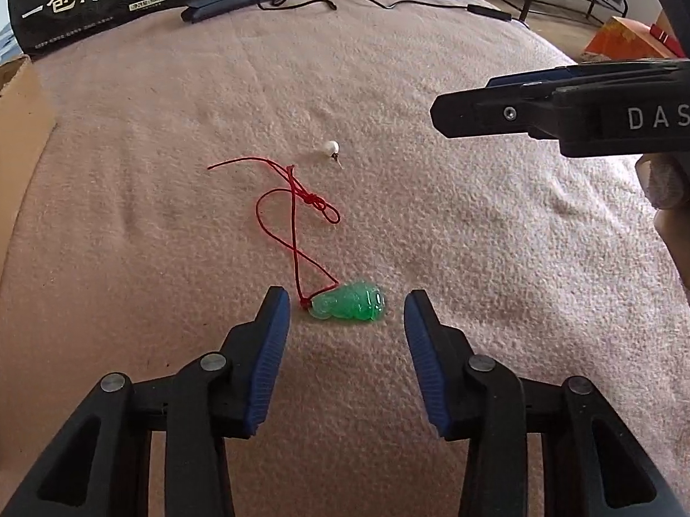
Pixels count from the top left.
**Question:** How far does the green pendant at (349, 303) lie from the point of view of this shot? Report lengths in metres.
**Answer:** 0.137 metres

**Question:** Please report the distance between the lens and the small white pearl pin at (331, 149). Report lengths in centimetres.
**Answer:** 18.9 centimetres

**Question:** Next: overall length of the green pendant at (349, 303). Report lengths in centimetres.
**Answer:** 3.1 centimetres

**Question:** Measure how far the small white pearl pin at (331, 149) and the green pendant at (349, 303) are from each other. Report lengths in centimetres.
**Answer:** 8.9 centimetres

